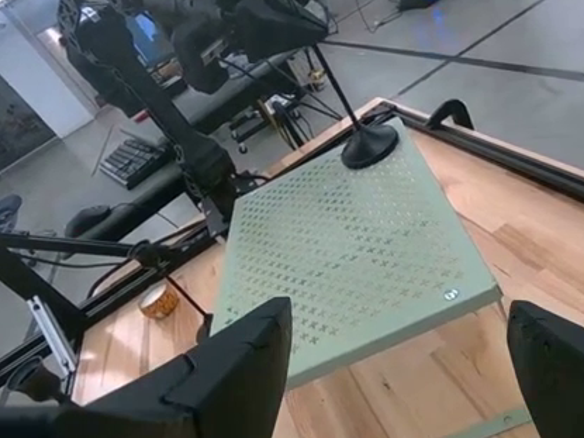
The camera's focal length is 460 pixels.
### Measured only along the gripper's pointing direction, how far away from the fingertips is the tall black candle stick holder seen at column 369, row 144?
41 cm

